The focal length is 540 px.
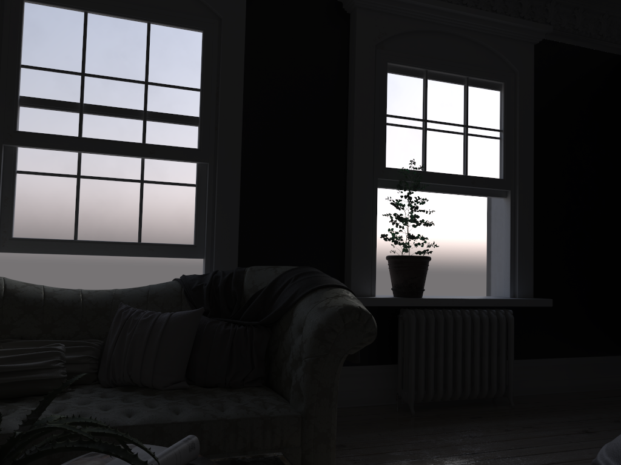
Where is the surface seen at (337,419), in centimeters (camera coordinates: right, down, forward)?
(20, 132, 402)

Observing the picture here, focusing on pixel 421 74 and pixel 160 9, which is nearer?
pixel 160 9

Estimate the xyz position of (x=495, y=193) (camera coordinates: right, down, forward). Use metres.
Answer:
(1.71, -0.46, 4.97)

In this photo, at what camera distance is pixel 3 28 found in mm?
3605

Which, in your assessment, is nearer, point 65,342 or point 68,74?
point 65,342

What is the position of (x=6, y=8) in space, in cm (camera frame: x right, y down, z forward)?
(-204, -158, 361)

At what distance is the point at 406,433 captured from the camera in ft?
12.2

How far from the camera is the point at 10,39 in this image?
11.9ft

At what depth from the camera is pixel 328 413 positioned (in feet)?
8.55

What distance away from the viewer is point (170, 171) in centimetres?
402

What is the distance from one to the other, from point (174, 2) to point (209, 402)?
2.97m

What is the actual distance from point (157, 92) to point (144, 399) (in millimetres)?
2315

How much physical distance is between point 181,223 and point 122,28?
57.8 inches

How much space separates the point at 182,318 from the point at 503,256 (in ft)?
10.6

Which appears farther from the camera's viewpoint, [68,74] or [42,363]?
[68,74]

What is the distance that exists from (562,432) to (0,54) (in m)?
4.69

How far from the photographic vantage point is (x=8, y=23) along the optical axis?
362 centimetres

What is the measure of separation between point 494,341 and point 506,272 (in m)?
0.77

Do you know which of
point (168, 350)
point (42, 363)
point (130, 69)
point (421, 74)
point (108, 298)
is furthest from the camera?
point (421, 74)

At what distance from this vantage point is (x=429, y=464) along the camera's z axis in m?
3.14

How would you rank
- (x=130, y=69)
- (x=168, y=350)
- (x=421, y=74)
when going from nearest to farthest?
(x=168, y=350)
(x=130, y=69)
(x=421, y=74)

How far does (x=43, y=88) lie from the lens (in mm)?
3695

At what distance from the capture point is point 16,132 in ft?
11.8
